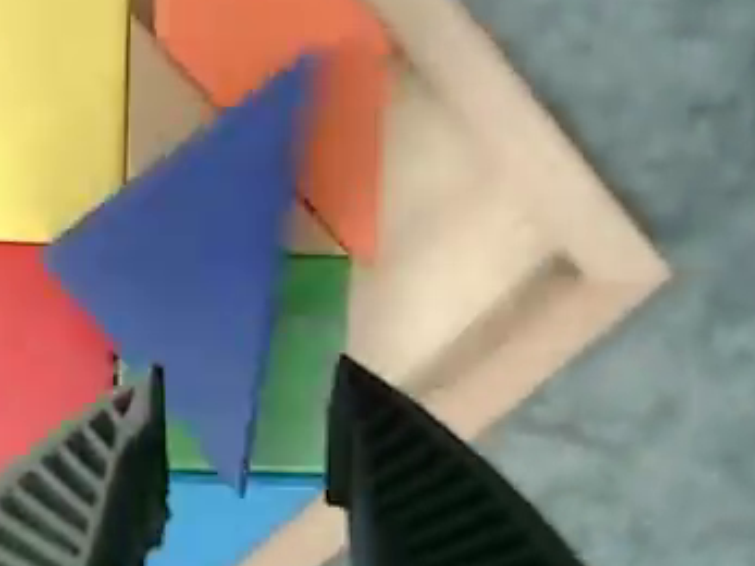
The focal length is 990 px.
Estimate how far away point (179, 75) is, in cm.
13.7
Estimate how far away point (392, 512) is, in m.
0.098
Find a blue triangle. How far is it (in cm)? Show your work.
Position in the image: (175, 260)
Edge pixels: (60, 238), (279, 274)
Span in pixels = √((279 - 60)² + (274 - 238)²) = 222 px
Actual span ≈ 3.1 cm
Depth = focal length · actual span / span in pixels = 990 · 3.1 / 222 = 13.8 cm
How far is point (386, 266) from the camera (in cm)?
14.9
